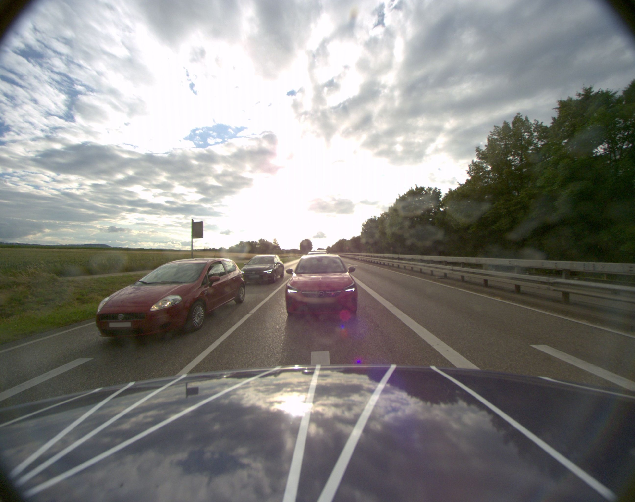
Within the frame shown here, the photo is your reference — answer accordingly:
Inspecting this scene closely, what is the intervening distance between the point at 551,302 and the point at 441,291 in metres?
3.00

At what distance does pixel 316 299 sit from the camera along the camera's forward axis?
470cm

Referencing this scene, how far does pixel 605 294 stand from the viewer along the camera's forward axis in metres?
4.40

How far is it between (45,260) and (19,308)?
40.4 ft

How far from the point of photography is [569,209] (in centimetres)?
1411

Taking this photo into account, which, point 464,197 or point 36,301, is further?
point 464,197

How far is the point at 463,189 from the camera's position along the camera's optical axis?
22.7 m

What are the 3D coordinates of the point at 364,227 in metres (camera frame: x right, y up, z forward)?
(15.46, 8.72, 75.21)

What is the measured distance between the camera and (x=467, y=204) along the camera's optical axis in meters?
21.4

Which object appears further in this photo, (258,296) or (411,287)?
(411,287)

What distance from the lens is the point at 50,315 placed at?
7.18 metres

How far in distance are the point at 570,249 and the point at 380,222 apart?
4276 cm

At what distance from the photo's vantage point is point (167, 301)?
417 cm

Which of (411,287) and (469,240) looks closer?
(411,287)

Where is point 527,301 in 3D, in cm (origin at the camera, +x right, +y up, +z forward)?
(599, -136, 639)

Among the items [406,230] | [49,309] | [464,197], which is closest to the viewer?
[49,309]

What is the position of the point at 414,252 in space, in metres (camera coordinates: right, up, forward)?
(21.77, 0.15, 50.94)

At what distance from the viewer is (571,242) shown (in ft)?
52.0

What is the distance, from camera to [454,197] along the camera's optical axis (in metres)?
23.5

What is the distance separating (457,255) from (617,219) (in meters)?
17.7

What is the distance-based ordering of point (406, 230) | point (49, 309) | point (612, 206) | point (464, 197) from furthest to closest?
1. point (406, 230)
2. point (464, 197)
3. point (612, 206)
4. point (49, 309)

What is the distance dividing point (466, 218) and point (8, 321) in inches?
1177

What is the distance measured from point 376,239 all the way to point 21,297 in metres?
66.9
